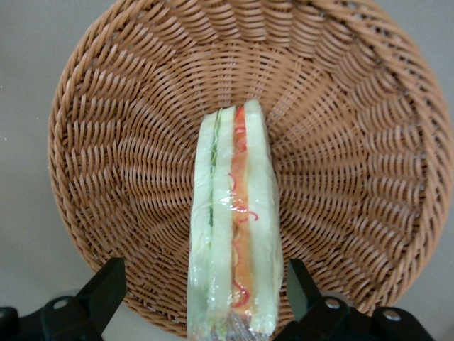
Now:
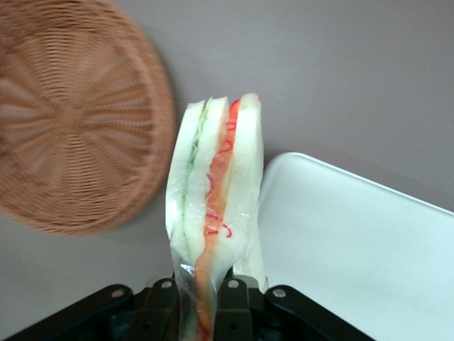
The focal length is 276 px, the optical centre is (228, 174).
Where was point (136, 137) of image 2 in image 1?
[329, 224]
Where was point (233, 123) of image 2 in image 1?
moved
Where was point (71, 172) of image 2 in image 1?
hidden
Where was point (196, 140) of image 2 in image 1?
moved
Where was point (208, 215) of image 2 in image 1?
moved
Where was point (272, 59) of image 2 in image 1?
out of view
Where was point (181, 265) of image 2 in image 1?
on the gripper
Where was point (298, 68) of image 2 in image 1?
out of view
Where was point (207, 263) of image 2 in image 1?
moved
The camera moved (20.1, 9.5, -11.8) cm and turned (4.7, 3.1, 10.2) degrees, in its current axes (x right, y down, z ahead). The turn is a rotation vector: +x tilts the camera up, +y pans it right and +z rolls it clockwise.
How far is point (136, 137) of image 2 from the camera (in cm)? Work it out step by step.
In image 1: (329, 224)
Lens distortion: small
Corrected for the turn = (329, 224) rotated by (-4.7, -3.1, -10.2) degrees = (323, 229)
Parallax in x = 323 - 136 = 187 px
Pixels from centre = 323 - 228 = 95 px
Depth = (focal length × move right - pixels from centre × move ahead) / parallax = (276 × 20.1 - 95 × (-11.8)) / 187 = (5547.6 - (-1121)) / 187 = 6668.6 / 187 = 35.7 cm
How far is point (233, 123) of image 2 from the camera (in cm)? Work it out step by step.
In image 1: it moved, so can't triangulate
Depth ≈ 15.2 cm
